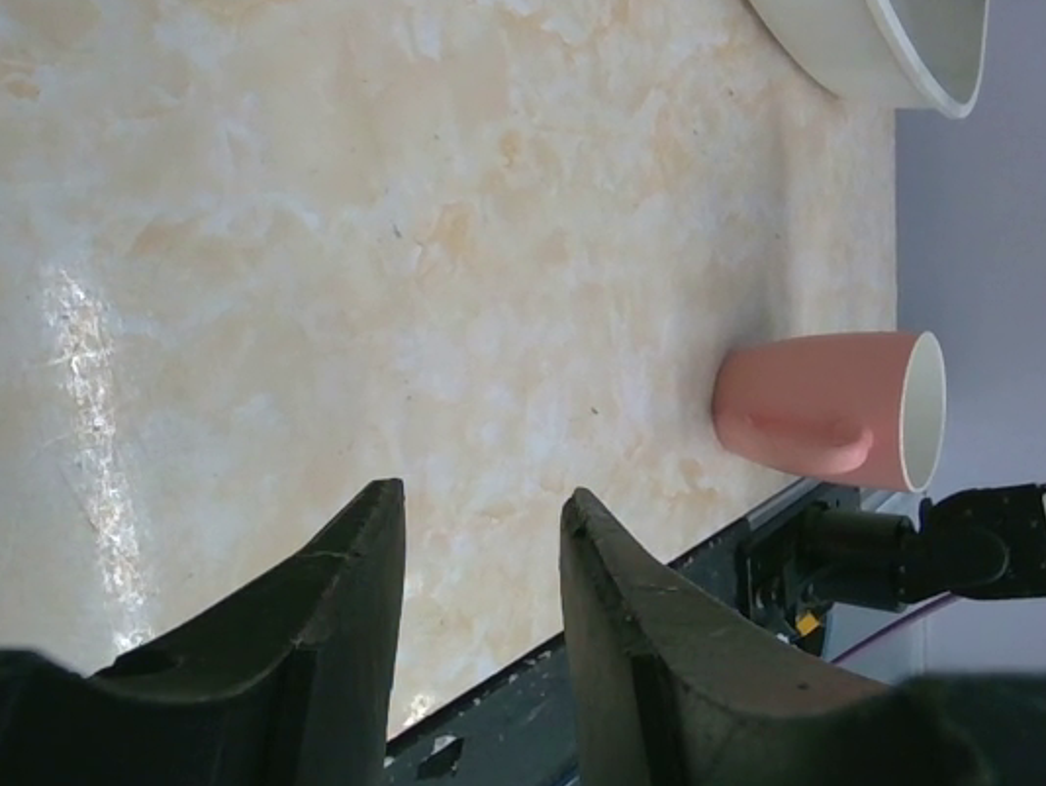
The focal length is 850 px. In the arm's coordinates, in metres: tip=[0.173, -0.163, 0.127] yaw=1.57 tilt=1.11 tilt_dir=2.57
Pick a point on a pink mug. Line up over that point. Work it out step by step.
Pink mug: pixel (827, 406)
Going straight down, the gripper lands at: (151, 464)
Gap right in the picture ≈ 0.315 m
Gap up in the picture ≈ 0.012 m
Picture right, in the arm's axes = (cos(yaw), sin(yaw)) = (cos(1.57), sin(1.57)) = (0.001, 1.000)
Picture up, in the arm's axes = (-sin(yaw), cos(yaw)) = (-1.000, 0.001)
Move = gap right * picture right + gap up * picture up = 0.315 * (0.001, 1.000) + 0.012 * (-1.000, 0.001) = (-0.012, 0.315) m
New position = tip + move = (0.173, -0.163) + (-0.012, 0.315) = (0.161, 0.152) m
Length of the move = sqrt((-0.012)^2 + 0.315^2) = 0.315 m
Lined up before moving (within 0.02 m)? 0.315 >= 0.02, so no
